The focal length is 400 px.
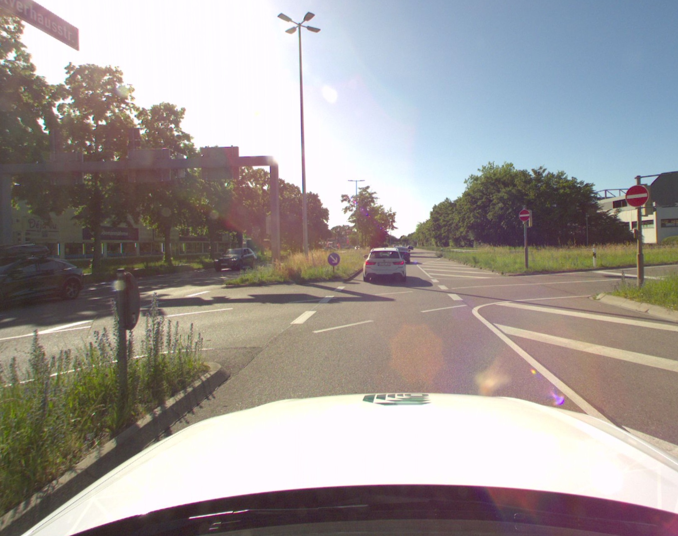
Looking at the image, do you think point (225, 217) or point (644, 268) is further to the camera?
point (225, 217)

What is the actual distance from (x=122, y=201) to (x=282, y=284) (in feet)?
73.0

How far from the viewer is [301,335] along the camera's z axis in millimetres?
7061

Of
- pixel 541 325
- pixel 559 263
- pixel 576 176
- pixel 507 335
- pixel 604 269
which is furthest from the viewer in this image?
pixel 576 176

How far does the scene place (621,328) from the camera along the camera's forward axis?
6595 mm

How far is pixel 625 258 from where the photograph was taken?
19.9 meters

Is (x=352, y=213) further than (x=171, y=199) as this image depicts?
Yes

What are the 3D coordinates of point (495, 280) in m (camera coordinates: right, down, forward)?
(6.50, 0.54, 16.02)

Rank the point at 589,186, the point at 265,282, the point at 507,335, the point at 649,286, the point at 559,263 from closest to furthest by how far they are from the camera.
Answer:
1. the point at 507,335
2. the point at 649,286
3. the point at 265,282
4. the point at 559,263
5. the point at 589,186

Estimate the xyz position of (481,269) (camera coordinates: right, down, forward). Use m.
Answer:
(8.77, 0.12, 23.60)

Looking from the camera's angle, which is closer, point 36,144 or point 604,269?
point 604,269

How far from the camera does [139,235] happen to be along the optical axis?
177 ft

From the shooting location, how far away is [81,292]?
1635 cm

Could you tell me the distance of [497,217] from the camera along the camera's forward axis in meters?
58.0

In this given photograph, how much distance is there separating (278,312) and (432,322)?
3653 mm

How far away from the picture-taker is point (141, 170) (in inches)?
829

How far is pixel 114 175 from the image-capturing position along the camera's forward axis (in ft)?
103

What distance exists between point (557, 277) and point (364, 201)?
151 ft

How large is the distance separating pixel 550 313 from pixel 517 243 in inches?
2263

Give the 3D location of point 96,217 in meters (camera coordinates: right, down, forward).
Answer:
(-18.42, -3.93, 33.67)

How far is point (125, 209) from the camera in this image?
108 feet

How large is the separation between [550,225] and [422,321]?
5324 cm

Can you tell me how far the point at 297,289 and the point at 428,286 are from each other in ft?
15.5
